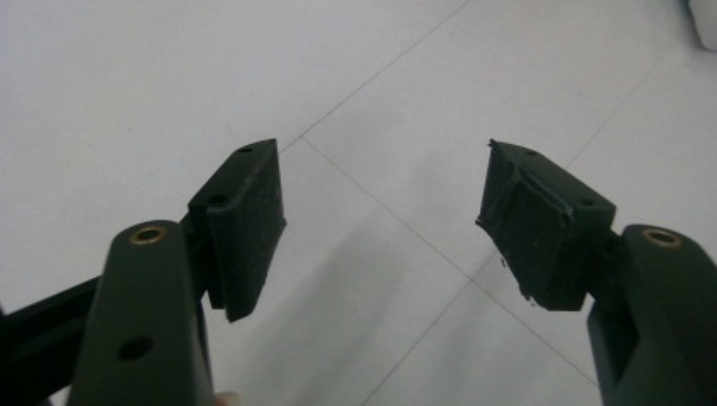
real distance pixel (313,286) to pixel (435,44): 5.2in.
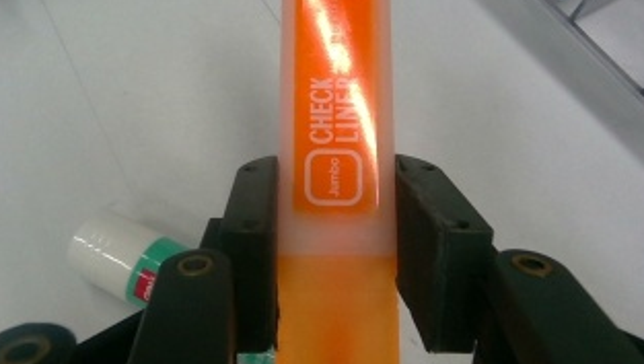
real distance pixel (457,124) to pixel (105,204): 5.8in.
